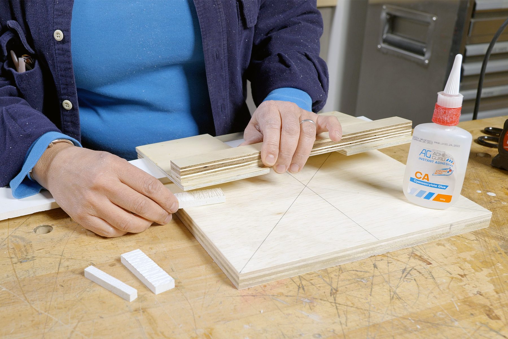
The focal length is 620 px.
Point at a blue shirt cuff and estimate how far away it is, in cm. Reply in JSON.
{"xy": [30, 162], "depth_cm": 59.1}
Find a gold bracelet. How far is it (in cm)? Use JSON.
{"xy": [50, 146], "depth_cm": 60.2}
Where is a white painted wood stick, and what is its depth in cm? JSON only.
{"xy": [147, 271], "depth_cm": 50.7}
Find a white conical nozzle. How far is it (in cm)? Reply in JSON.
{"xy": [452, 87], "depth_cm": 54.1}
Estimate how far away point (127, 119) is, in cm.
76.6
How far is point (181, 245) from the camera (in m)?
0.553
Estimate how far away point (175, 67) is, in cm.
76.8
